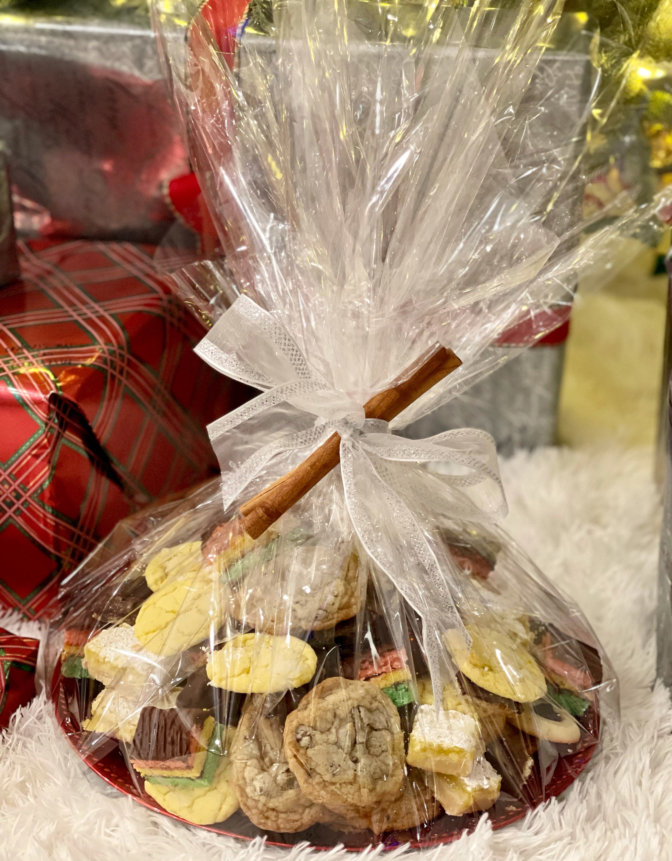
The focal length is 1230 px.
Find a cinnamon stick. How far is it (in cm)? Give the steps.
Position in the image: (331, 447)
Edges: (243, 526), (452, 352)
Size in pixels = sqrt((452 - 243)^2 + (526 - 352)^2) = 272 px
Actual size: about 15.8 cm
Distance = focal length * actual size / size in pixels = 1230 * 15.8 / 272 = 71.4 cm
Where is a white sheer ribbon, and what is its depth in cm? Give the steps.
Position in the image: (361, 461)
Edges: (210, 330), (468, 637)
Size in pixels = sqrt((468 - 210)^2 + (637 - 330)^2) = 401 px
Actual size: about 23.9 cm
Distance = focal length * actual size / size in pixels = 1230 * 23.9 / 401 = 73.3 cm
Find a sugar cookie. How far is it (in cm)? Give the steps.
Position in the image: (262, 664)
Edges: (206, 667), (317, 660)
Size in pixels = sqrt((317 - 206)^2 + (667 - 660)^2) = 111 px
Actual size: about 6.2 cm
Distance = focal length * actual size / size in pixels = 1230 * 6.2 / 111 = 68.7 cm
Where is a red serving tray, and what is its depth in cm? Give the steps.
Position in the image: (327, 834)
Edges: (73, 748), (572, 783)
Size in pixels = sqrt((572 - 73)^2 + (783 - 748)^2) = 500 px
Actual size: about 28.2 cm
Distance = focal length * actual size / size in pixels = 1230 * 28.2 / 500 = 69.4 cm
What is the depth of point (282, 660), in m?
0.685
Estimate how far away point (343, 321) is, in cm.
70.9
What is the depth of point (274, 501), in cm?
70.9
